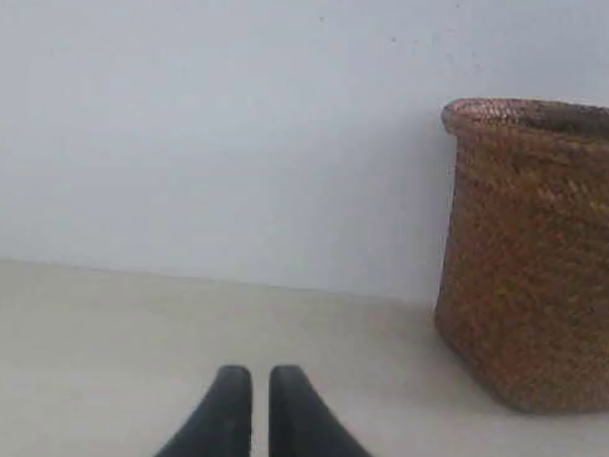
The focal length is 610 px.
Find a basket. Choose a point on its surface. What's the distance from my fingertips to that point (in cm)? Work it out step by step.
Where the fingertips would meet: pixel (274, 429), depth ≈ 12.0 cm
Basket: pixel (553, 252), depth ≈ 44.5 cm
Forward = object depth − fingertip depth = 44.5 − 12.0 = 32.5 cm
Right of the fingertips ≈ 20.7 cm
Down from the fingertips ≈ -4.3 cm
Straight-line distance = √(forward² + right² + down²) = √(32.5² + 20.7² + (-4.3)²) = 38.8 cm
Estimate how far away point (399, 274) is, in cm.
66.8
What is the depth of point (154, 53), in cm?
58.0
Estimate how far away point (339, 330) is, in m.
0.623
